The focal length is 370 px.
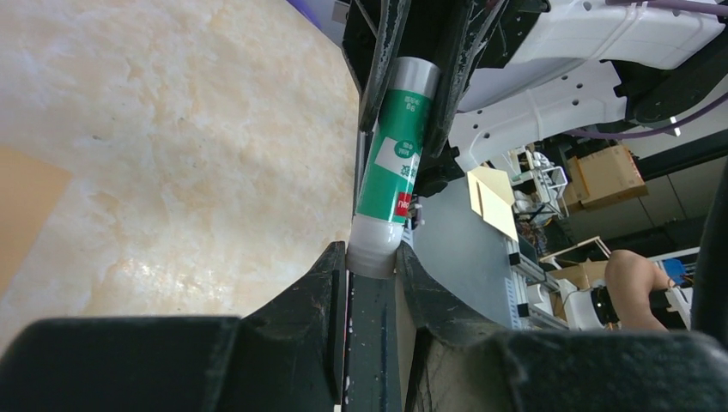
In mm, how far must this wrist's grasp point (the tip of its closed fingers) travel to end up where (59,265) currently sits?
253

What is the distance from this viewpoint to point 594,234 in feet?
14.407

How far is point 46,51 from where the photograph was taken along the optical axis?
306 mm

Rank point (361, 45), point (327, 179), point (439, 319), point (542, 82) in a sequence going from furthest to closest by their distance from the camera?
point (327, 179)
point (542, 82)
point (361, 45)
point (439, 319)

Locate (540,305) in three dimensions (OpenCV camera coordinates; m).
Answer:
(0.432, 0.253, 0.935)

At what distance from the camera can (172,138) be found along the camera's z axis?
363 mm

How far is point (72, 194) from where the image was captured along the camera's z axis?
285 millimetres

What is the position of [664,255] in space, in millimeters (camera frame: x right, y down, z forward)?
(2939, 492, 3657)

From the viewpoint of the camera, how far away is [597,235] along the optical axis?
438.3cm

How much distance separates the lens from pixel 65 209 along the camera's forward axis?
0.914 ft

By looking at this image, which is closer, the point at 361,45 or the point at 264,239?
the point at 361,45

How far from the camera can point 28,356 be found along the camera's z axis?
0.104 ft

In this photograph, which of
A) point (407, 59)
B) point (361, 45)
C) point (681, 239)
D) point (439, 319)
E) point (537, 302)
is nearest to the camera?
point (439, 319)

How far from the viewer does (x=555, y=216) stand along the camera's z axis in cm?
364.0

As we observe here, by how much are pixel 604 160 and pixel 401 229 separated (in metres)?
4.645

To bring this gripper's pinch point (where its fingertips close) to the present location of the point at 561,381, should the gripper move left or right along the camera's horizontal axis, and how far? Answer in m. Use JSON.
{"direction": "right", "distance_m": 0.016}

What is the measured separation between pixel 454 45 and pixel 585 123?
367mm

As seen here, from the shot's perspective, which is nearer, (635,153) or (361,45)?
(361,45)

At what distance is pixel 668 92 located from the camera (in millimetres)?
364

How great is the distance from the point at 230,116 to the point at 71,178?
0.584ft

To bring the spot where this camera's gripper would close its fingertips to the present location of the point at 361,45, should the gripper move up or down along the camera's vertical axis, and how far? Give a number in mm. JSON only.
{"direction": "up", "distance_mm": 90}

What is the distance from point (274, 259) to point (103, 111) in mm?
209

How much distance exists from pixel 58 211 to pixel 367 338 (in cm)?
34.0

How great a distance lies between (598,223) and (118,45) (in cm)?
494.8

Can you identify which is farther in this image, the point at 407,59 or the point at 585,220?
the point at 585,220

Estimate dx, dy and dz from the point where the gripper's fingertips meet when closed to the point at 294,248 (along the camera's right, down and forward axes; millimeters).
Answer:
(-88, 30, 282)

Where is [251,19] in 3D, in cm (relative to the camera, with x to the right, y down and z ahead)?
(-16.4, -25.9, 51.2)
